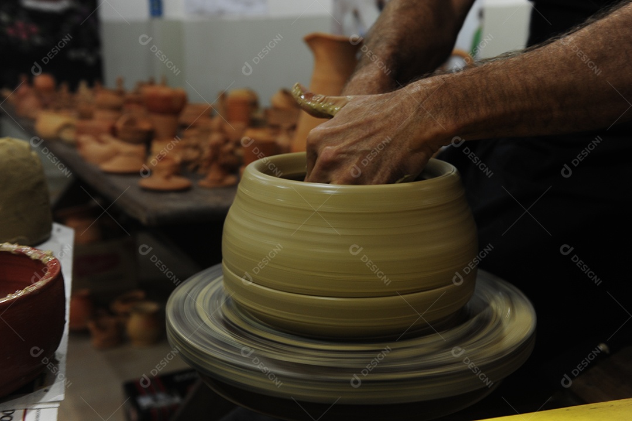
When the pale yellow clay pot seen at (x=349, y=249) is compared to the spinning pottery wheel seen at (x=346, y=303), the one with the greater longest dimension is the spinning pottery wheel.
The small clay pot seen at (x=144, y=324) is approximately 0.090 m in width.
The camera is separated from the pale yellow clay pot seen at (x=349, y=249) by 0.772 m.
